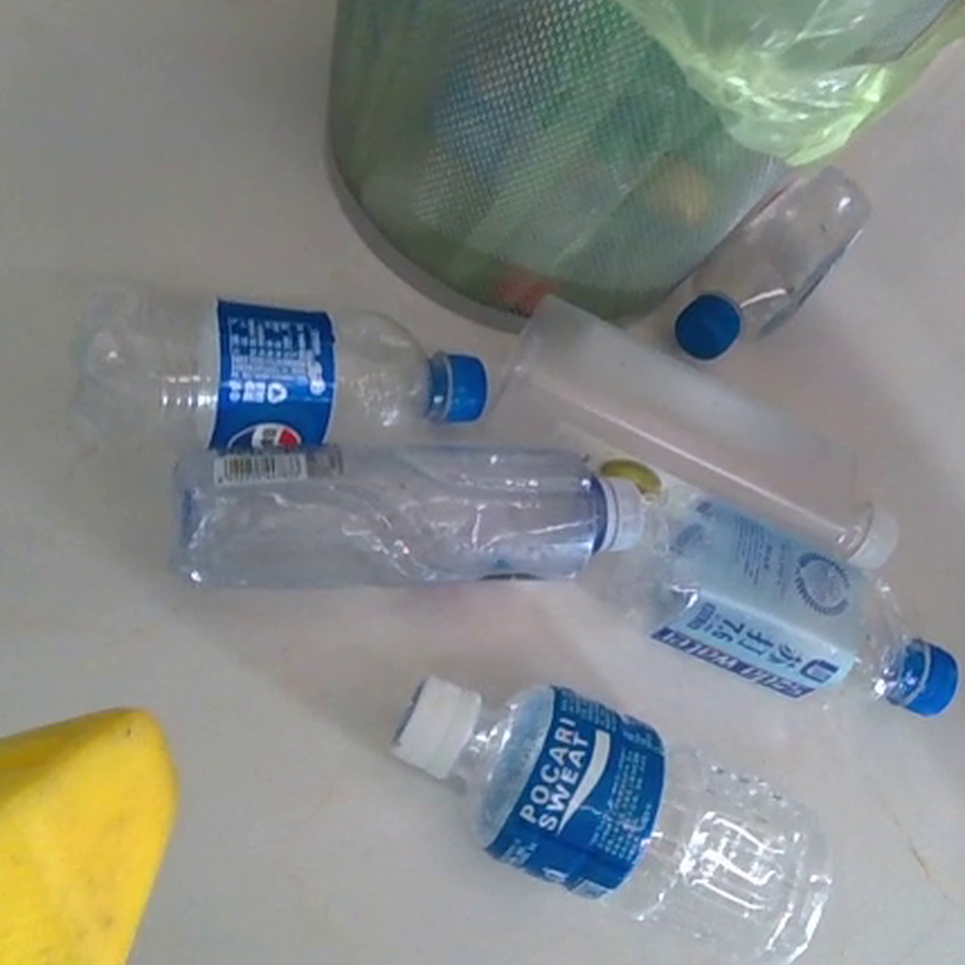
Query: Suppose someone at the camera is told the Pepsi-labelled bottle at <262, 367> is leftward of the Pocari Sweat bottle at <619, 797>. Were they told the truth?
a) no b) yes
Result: b)
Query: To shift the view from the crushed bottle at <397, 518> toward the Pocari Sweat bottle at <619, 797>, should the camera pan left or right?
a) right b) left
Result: a)
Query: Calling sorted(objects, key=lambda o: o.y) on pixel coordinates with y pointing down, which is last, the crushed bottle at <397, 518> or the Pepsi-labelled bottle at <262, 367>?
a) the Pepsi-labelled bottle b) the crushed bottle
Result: b)
